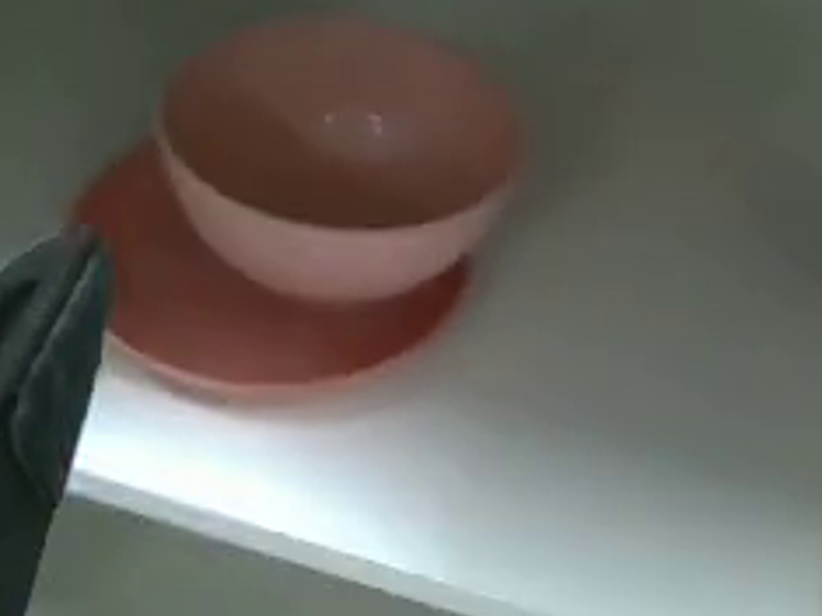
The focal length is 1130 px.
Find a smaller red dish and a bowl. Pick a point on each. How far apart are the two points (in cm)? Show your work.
Smaller red dish: at (243, 344), depth ~ 42.7 cm
Bowl: at (334, 131), depth ~ 49.3 cm
Difference across the image ~ 9.5 cm
Depth difference = 49.3 - 42.7 = 6.6 cm
Straight-line distance = sqrt(difference across the image**2 + depth difference**2) = sqrt(9.5**2 + 6.6**2) = 11.6 cm
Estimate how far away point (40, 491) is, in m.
0.10
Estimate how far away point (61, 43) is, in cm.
54.7
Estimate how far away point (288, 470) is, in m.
0.41
